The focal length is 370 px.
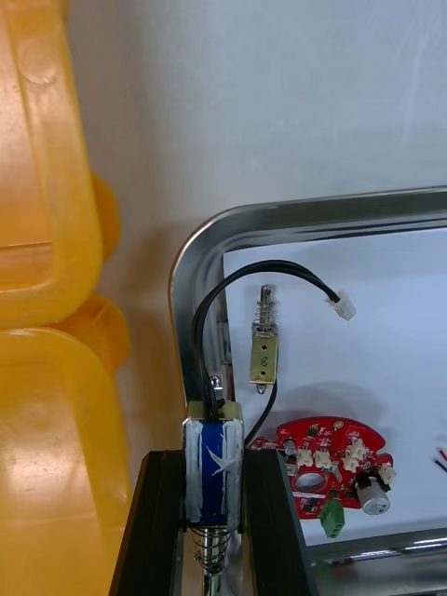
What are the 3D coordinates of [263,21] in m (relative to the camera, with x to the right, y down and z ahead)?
(0.022, -0.119, 0.161)

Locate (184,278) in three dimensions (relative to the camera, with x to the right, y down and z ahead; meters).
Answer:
(-0.013, -0.004, 0.162)

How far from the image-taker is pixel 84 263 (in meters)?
0.120

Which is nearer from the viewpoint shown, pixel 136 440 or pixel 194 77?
pixel 194 77

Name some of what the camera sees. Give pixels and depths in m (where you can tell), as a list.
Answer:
- black lead [245,271]
- metal tray [199,273]: 0.165 m

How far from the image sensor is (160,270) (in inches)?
7.46

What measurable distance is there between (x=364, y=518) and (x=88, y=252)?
25.2cm

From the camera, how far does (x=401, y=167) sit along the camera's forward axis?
182 mm

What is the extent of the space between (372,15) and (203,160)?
0.099m

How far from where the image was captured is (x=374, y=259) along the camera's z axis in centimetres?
19.3

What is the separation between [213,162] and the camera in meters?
0.176

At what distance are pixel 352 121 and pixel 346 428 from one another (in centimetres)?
16.2

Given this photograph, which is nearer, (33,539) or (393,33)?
(393,33)

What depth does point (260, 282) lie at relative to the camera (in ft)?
0.633

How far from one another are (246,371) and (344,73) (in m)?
0.157

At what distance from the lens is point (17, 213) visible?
0.177 metres

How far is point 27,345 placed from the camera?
12.8 centimetres

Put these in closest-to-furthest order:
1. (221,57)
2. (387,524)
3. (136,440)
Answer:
(221,57) → (136,440) → (387,524)
